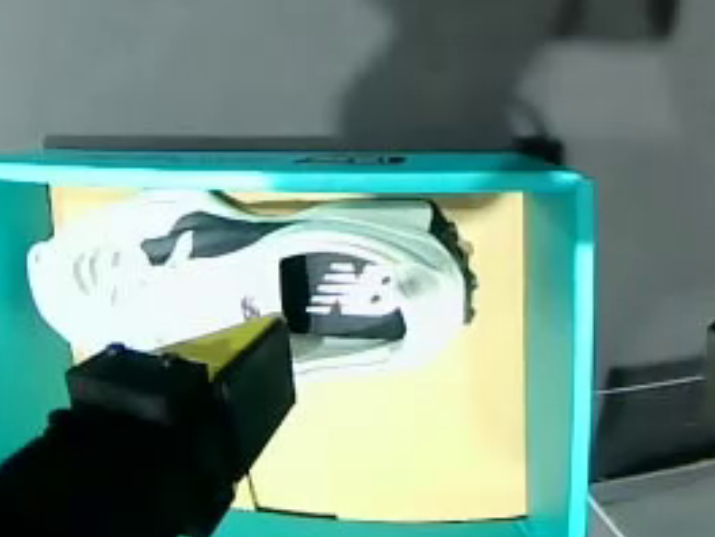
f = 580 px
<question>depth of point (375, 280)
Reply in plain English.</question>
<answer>It's 13.1 in away.</answer>
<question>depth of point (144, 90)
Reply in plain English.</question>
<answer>It's 15.0 in away.</answer>
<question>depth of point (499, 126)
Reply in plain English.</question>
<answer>It's 13.9 in away.</answer>
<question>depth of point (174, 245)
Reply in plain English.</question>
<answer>It's 12.5 in away.</answer>
